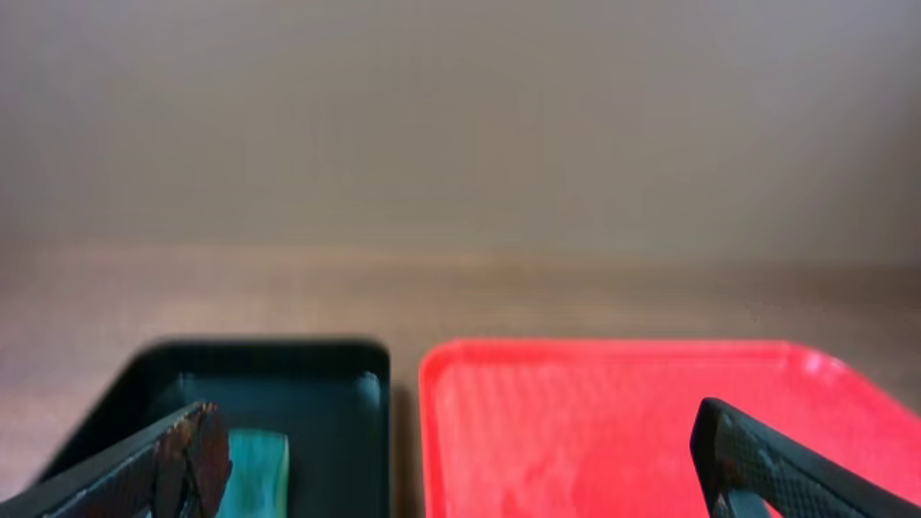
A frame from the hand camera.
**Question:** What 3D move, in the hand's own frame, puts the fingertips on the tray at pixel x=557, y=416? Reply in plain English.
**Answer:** Move the gripper 7.6 cm right, 20.2 cm down and 20.8 cm forward.

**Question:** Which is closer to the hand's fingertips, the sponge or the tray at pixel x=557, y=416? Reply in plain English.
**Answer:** It's the sponge that's closer.

